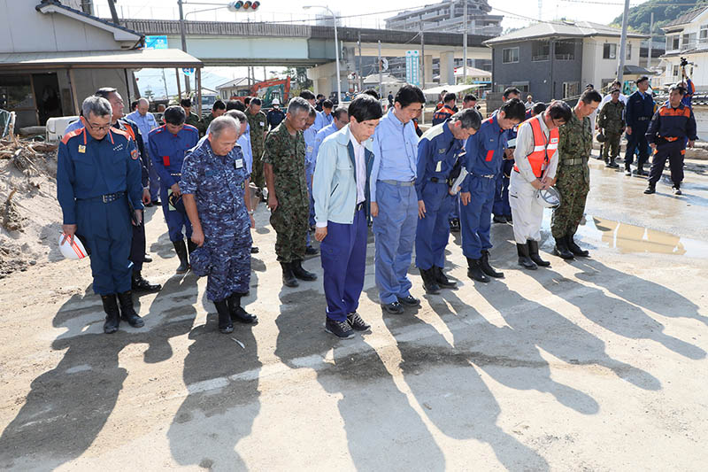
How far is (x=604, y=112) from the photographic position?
12078 millimetres

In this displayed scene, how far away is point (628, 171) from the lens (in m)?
11.6

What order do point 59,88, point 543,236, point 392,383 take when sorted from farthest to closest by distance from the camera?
point 59,88, point 543,236, point 392,383

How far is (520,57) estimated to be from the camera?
37.7m

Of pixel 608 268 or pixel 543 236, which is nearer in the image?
pixel 608 268

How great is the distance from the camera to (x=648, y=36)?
36.1 meters

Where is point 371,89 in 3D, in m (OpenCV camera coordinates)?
(0.23, -1.97, 7.01)

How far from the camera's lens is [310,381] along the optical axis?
3.62 m

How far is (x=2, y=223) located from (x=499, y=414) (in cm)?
674

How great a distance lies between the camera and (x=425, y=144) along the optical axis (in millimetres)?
5023

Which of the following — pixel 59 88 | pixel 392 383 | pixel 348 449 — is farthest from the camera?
pixel 59 88

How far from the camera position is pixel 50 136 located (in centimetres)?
1120

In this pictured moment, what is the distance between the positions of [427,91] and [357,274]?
3342cm

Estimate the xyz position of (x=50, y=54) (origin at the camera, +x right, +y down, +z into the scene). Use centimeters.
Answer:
(-988, -591, 1697)

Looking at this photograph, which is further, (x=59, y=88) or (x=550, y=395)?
(x=59, y=88)

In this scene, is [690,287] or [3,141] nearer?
[690,287]

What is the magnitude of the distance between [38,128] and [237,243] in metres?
11.3

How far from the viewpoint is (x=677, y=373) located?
3604 mm

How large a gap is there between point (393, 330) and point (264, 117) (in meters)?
6.19

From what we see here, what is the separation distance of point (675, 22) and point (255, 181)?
167 ft

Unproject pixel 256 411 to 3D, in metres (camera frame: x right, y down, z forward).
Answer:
(-0.61, 1.09, 3.24)

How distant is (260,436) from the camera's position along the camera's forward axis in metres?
2.99

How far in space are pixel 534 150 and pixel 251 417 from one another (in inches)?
161
